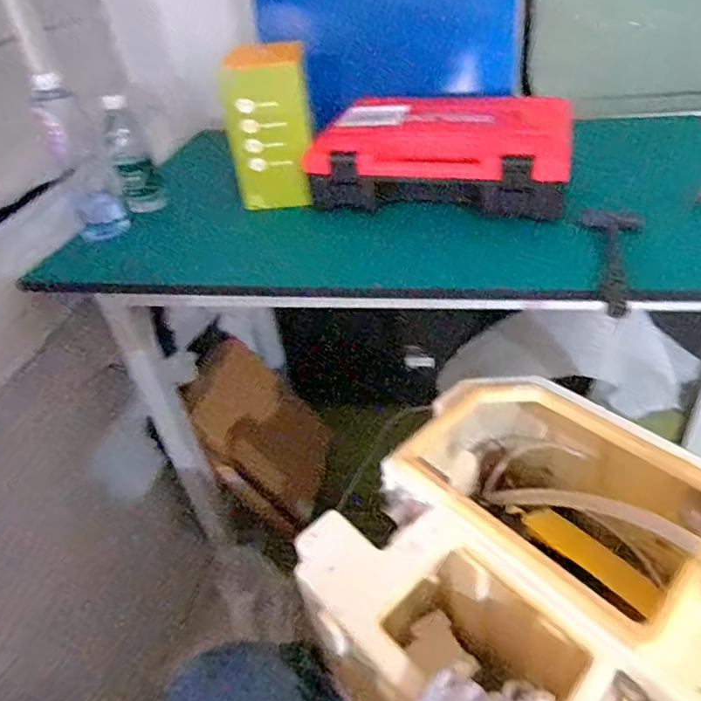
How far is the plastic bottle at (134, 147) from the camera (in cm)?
85.8
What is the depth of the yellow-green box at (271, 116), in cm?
85.2
